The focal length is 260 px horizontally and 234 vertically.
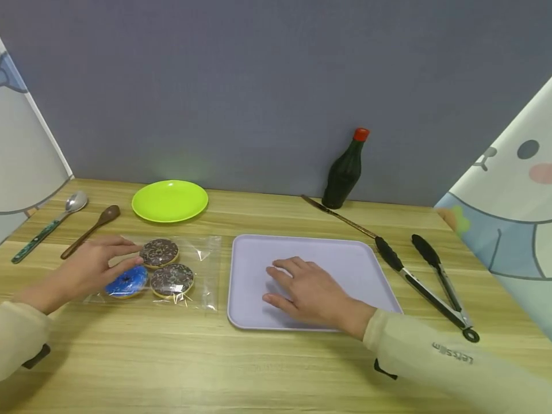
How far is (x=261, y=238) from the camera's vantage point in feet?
1.834

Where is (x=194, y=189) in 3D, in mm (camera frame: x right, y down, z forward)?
(-195, -46, 605)

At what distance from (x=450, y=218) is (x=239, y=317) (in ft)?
2.114

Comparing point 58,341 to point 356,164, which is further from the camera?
point 356,164

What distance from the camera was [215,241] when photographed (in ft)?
1.758

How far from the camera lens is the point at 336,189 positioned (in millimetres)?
664

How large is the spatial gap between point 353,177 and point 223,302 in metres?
0.431

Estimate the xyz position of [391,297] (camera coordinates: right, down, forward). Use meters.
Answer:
(0.209, 0.183, 0.492)

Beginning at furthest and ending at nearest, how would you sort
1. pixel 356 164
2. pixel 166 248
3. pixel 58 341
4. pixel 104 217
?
pixel 356 164
pixel 104 217
pixel 166 248
pixel 58 341

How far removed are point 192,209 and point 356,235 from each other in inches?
15.14

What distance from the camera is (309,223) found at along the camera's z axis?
631 mm

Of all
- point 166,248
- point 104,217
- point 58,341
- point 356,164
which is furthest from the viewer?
point 356,164

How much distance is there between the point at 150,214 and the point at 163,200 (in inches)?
1.67

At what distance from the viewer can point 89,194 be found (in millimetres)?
603

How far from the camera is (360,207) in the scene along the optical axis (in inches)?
29.12

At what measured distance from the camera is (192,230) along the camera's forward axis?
553mm

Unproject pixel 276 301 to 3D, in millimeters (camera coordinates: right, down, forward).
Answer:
(0, 159, 396)

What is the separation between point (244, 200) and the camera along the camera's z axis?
0.682 metres

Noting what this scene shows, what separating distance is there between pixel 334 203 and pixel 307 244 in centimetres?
18.5

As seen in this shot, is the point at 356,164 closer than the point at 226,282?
No

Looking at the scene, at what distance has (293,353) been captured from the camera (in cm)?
38.9

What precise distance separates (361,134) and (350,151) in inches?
1.89

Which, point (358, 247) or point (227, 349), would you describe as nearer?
point (227, 349)
